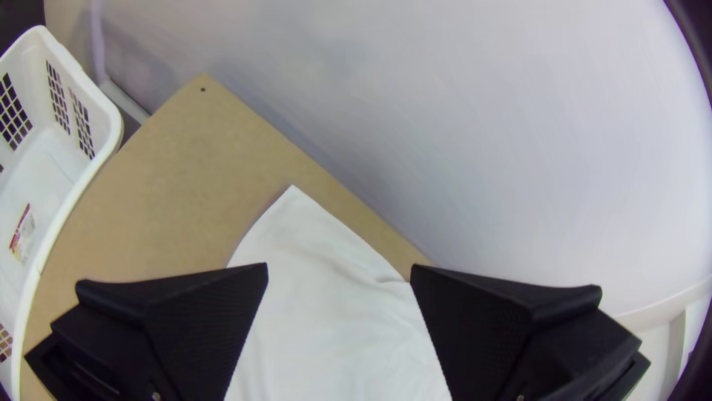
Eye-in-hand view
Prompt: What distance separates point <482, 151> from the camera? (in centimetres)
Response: 32.2 centimetres.

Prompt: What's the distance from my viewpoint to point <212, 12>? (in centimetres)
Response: 26.1 centimetres.

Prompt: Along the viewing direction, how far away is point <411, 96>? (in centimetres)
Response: 30.0 centimetres.

